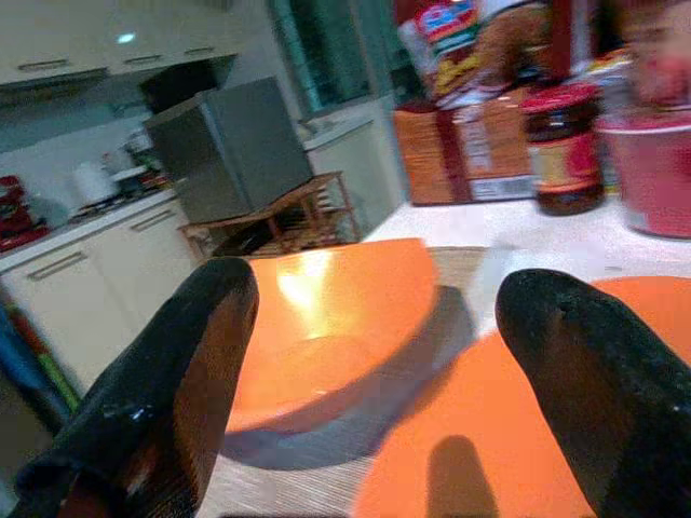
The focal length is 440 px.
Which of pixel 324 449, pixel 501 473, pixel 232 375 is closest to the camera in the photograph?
pixel 232 375

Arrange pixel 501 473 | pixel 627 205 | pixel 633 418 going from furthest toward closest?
pixel 627 205 → pixel 501 473 → pixel 633 418

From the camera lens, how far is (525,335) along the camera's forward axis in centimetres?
9.0

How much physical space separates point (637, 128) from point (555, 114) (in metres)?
0.092

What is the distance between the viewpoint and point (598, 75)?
0.365 m

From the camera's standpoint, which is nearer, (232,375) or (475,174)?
(232,375)

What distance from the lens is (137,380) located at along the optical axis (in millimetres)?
60

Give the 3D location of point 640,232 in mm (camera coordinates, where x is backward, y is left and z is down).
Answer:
(-317, -218, -14)

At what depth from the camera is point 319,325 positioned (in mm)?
305

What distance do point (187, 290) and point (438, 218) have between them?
1.399 ft

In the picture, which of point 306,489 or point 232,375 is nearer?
point 232,375

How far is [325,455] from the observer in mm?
208

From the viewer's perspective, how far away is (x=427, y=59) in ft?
1.518

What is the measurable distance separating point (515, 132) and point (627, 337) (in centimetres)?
39.0

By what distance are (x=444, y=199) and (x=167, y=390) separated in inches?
18.84

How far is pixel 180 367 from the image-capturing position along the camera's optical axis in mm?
63

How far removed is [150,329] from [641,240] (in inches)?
13.60

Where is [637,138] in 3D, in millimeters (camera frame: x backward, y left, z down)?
(-282, -191, -73)

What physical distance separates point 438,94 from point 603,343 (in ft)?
1.442

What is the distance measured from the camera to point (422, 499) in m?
0.161

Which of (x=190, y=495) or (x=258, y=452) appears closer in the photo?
(x=190, y=495)

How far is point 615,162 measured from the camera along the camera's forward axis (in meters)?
0.308

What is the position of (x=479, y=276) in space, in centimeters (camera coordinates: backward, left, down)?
(-33.3, -10.4, 1.9)
